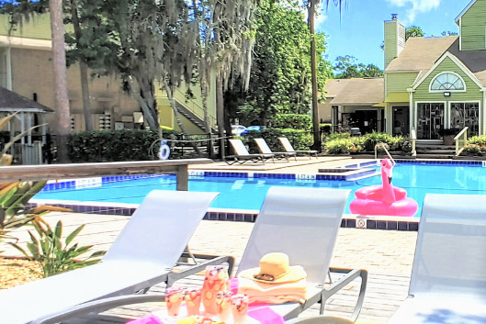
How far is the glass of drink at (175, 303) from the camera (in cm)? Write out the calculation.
Edges: (176, 287), (170, 316)
True size ≈ 13.6 cm
Size in pixels = √((176 − 170)² + (316 − 287)²) = 30 px
Focal length ≈ 570 px
Distance = focal length × true size / size in pixels = 570 × 13.6 / 30 = 258.4 cm
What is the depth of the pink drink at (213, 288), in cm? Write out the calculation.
Edges: (220, 265), (208, 316)
True size ≈ 23.7 cm
Size in pixels = √((220 − 208)² + (316 − 265)²) = 52 px
Distance = focal length × true size / size in pixels = 570 × 23.7 / 52 = 259.8 cm
